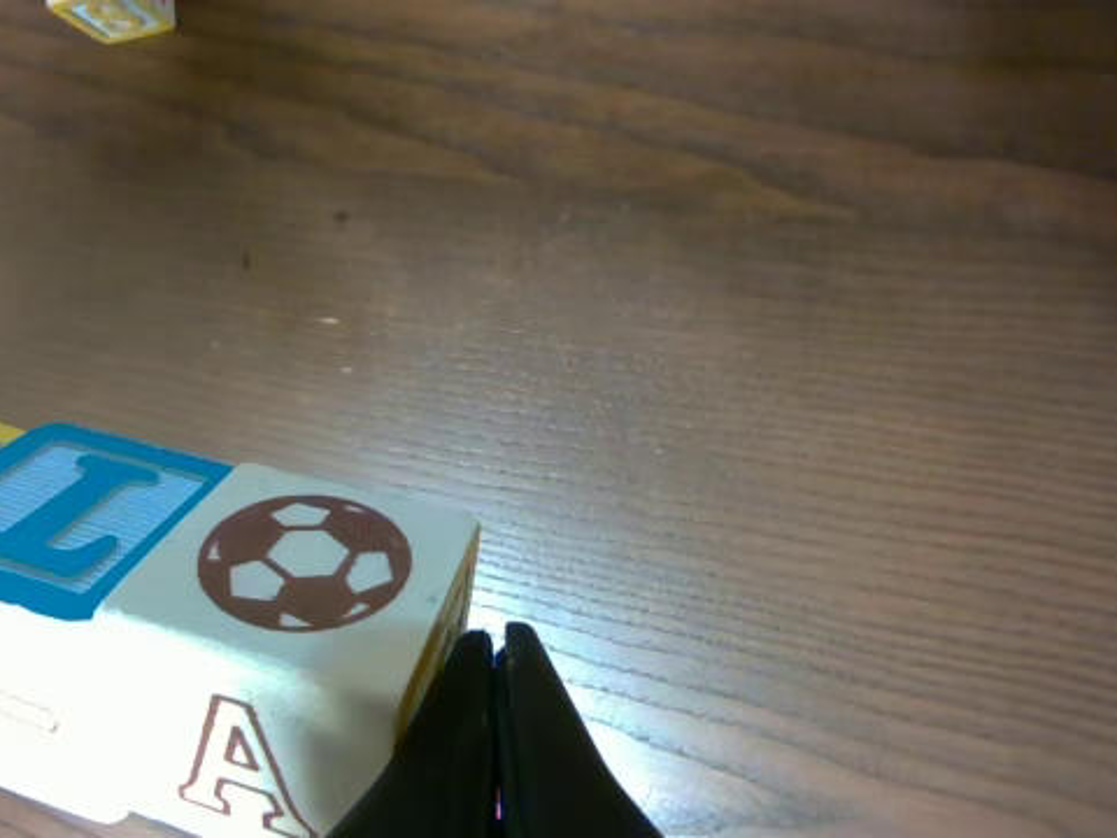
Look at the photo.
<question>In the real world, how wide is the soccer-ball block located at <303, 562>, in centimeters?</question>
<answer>2.4 centimeters</answer>
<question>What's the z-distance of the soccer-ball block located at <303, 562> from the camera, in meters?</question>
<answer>0.089 meters</answer>
